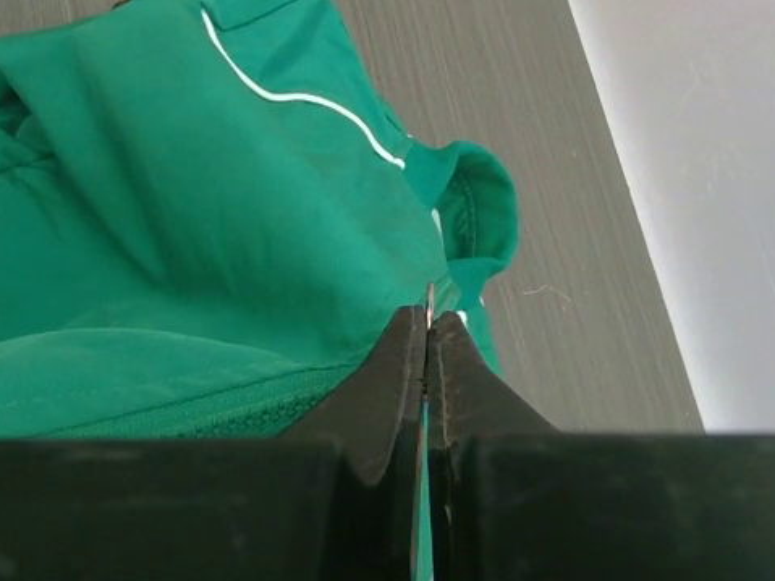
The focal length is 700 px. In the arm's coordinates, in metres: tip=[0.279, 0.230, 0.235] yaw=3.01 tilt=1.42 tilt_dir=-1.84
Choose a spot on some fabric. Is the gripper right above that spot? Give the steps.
Fabric: at (130, 271)
Going straight down, the gripper lands at: (88, 467)
Error right in the image ≈ -0.023 m, after correcting for the viewing angle (in raw pixels, the point is right of the landing spot)
Error up in the image ≈ 0.054 m
Image right, in the arm's axes = (cos(yaw), sin(yaw)) = (cos(3.01), sin(3.01)) = (-0.991, 0.131)
Image up, in the arm's axes = (-sin(yaw), cos(yaw)) = (-0.131, -0.991)
Move = error right · image right + error up · image up = -0.023 · (-0.991, 0.131) + 0.054 · (-0.131, -0.991) = (0.016, -0.057) m
Goal = tip + move = (0.279, 0.230) + (0.016, -0.057) = (0.295, 0.173) m
Distance to move = √(0.016² + (-0.057)²) = 0.059 m
Lined up (within 0.02 m)? 0.059 ≥ 0.02, so no
